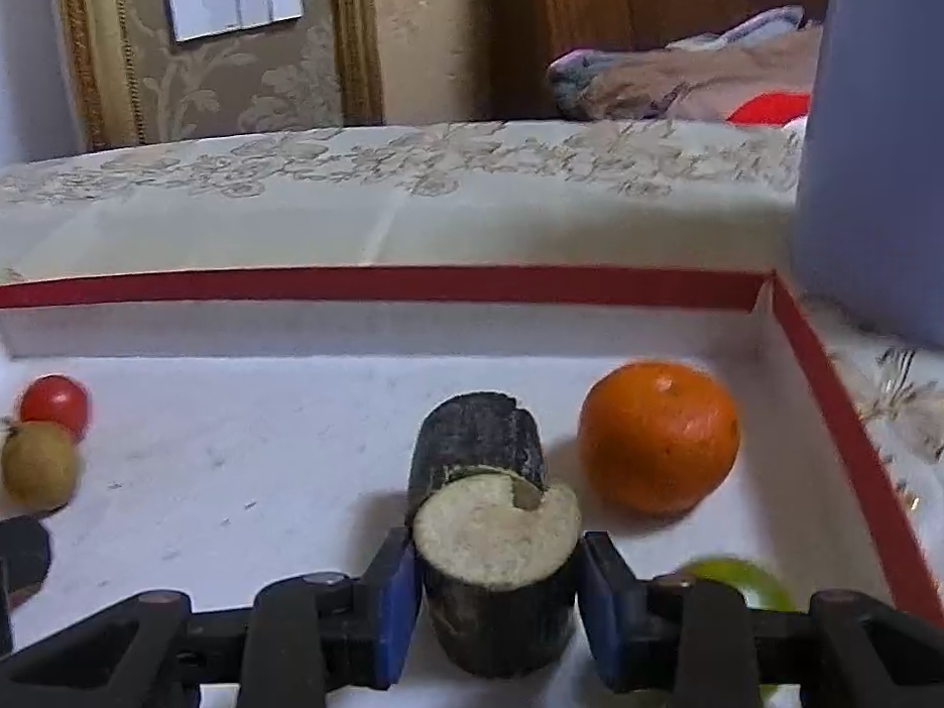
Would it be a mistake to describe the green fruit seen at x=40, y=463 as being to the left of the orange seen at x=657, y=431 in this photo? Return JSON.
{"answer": "no"}

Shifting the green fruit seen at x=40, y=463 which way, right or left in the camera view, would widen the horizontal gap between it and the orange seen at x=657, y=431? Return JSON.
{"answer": "left"}

